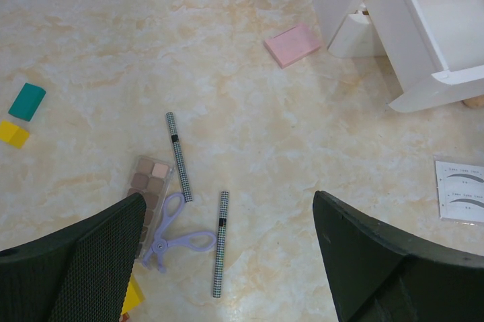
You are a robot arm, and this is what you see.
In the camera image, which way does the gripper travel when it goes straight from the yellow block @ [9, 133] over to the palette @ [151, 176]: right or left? right
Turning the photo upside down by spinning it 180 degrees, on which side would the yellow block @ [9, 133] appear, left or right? right
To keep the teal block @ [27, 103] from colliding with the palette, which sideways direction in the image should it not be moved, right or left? right
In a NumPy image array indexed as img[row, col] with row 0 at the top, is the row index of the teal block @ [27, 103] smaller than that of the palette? yes
